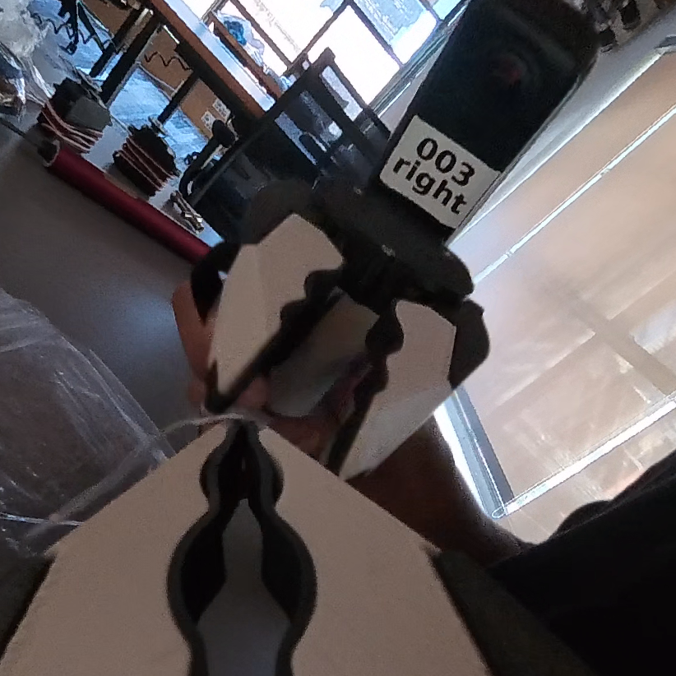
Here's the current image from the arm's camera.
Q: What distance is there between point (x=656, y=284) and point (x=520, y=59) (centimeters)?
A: Around 331.6 cm.
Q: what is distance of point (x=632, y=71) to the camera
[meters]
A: That's 5.276 m.
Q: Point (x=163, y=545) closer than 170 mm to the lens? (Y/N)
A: Y.
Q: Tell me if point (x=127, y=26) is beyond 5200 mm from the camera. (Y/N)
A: N.
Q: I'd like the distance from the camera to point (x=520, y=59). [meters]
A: The depth is 0.248 m.
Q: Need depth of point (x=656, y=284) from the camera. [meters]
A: It's 3.286 m away.
